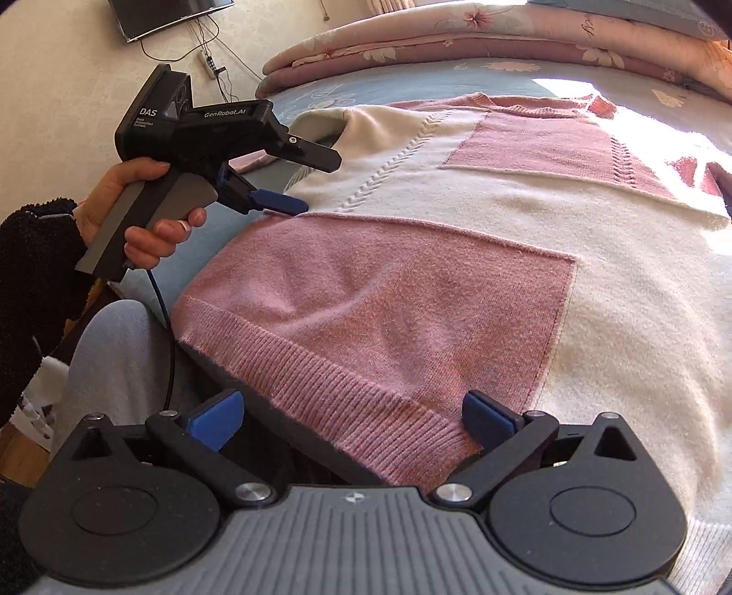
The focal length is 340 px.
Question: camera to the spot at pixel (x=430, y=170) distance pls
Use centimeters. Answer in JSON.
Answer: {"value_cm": 30.6}

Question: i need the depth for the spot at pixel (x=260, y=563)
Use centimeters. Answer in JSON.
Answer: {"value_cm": 3.9}

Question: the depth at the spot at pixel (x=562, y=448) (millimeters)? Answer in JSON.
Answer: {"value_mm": 76}

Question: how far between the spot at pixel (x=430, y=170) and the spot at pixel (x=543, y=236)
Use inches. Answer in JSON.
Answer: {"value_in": 5.7}

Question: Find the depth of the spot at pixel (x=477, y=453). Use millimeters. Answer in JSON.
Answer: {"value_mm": 134}

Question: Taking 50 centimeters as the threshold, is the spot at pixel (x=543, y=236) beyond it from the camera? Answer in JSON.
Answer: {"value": false}

